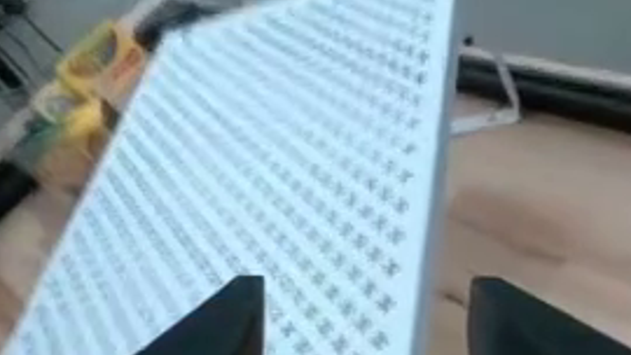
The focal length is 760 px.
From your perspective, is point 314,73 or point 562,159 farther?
point 562,159

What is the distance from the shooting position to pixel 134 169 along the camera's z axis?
1.435 ft

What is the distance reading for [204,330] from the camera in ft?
0.278

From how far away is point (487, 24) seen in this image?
7.028ft

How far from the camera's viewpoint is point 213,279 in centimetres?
34.2

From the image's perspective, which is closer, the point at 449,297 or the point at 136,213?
the point at 136,213

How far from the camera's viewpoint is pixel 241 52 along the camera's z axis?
472mm

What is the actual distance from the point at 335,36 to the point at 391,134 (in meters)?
0.104

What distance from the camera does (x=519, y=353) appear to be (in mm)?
86

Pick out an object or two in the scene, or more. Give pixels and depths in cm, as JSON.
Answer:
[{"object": "crayon box", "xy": [89, 68], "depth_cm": 71.7}]

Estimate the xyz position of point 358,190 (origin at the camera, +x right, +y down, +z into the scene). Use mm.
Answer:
(19, 6, 337)

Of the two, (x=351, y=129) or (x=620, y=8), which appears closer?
(x=351, y=129)

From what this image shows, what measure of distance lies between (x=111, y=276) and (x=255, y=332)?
0.303m

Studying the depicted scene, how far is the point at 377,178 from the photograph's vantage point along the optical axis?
337 millimetres

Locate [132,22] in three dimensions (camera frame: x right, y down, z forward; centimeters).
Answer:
(-22.2, -18.7, 91.2)

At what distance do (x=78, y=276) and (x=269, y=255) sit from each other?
0.116m

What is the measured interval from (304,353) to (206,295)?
0.067m

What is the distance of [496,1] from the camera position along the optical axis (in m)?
2.195
